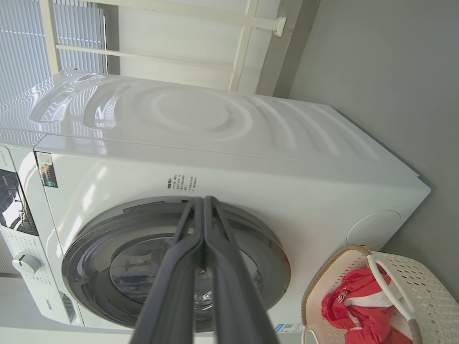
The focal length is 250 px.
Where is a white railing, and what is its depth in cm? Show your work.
Pixel: (246, 19)
Edges: (45, 37), (249, 37)
Size in the image = 249 - 45 = 204 px
Physical size ≈ 91.2 cm
Depth = focal length * physical size / size in the image = 250 * 91.2 / 204 = 111.8 cm
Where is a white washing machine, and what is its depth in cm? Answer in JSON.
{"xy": [95, 155], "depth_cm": 39.5}
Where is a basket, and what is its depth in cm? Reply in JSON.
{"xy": [427, 305], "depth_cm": 35.0}
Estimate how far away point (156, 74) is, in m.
1.293
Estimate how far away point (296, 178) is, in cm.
41.9
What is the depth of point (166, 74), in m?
1.308
